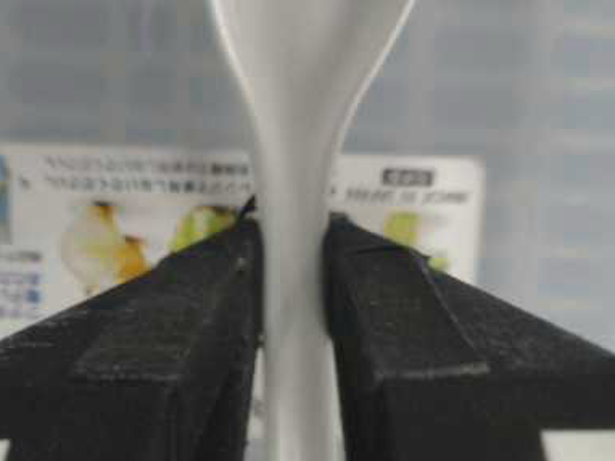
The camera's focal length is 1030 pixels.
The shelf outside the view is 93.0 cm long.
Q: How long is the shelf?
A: The shelf is 93.0 cm long.
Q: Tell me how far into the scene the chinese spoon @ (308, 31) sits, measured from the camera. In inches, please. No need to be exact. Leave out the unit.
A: 6
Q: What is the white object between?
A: Two dark gripper fingers
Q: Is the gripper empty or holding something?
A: Holding something
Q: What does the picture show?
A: A blurry close-up of a smooth white spoon-like object held between two dark gripper fingers, with a printed white sheet or package on a grey-blue surface behind it.
